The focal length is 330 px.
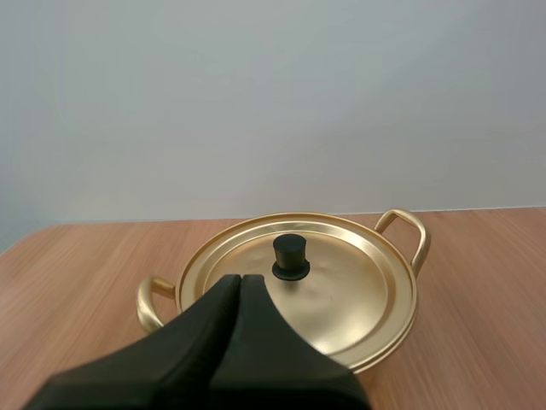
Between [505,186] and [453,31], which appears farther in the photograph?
[505,186]

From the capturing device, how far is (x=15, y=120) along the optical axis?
0.383 metres

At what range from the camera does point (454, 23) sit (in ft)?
1.098

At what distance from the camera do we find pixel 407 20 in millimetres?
333

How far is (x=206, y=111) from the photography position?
14.88 inches

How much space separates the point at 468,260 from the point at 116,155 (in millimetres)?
420

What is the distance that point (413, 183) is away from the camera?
0.422 metres

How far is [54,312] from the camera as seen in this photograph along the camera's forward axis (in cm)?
31.5

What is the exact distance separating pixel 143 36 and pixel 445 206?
0.413m

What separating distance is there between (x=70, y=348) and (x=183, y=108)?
0.261 meters

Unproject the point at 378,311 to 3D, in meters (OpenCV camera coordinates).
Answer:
(0.062, 0.067, 0.208)

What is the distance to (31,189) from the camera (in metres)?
0.427

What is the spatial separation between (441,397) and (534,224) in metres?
0.286

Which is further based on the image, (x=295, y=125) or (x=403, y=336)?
(x=295, y=125)

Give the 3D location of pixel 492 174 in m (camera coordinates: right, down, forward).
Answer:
(0.270, -0.037, 0.416)

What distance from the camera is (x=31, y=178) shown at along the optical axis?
16.52 inches

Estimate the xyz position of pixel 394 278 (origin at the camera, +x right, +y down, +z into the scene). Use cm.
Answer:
(8.0, 5.2, 23.0)

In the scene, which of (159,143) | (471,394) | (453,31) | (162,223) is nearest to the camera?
(471,394)

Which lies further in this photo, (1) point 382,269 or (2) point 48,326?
(2) point 48,326

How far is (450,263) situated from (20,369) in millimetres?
399

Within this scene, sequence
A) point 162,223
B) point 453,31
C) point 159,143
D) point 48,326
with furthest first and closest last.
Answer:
point 162,223, point 159,143, point 453,31, point 48,326

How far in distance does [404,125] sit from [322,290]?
0.829ft

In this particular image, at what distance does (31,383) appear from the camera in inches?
9.88
